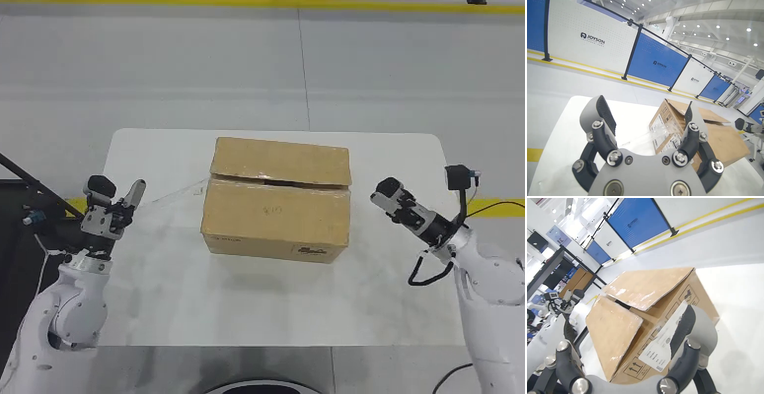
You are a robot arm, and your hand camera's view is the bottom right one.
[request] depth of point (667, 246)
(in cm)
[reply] Point (667, 246) sits about 221.0 cm away.
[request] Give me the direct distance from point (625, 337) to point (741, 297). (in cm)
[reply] About 28.3 cm.
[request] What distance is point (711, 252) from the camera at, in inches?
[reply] 54.7 in from the camera.
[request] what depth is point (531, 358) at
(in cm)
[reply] Somewhere near 43.7 cm.
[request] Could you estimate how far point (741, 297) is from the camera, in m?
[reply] Roughly 0.296 m from the viewpoint.
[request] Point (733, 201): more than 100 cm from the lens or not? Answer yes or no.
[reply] Yes
